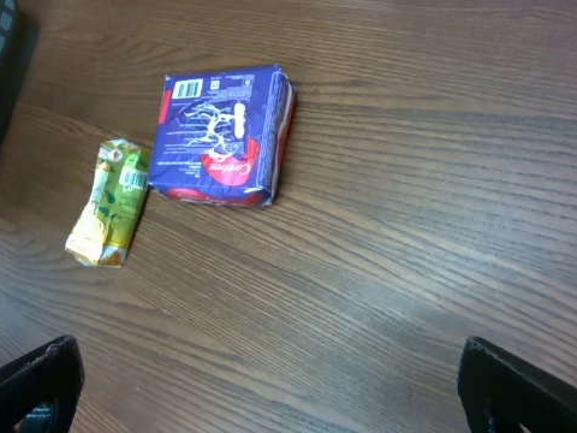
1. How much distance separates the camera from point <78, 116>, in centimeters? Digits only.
49.5
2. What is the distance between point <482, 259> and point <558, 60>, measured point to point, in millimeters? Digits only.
170
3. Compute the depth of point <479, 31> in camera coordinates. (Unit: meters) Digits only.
0.344
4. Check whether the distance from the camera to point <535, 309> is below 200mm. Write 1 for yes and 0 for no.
0
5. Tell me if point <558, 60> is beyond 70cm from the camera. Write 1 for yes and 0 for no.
0
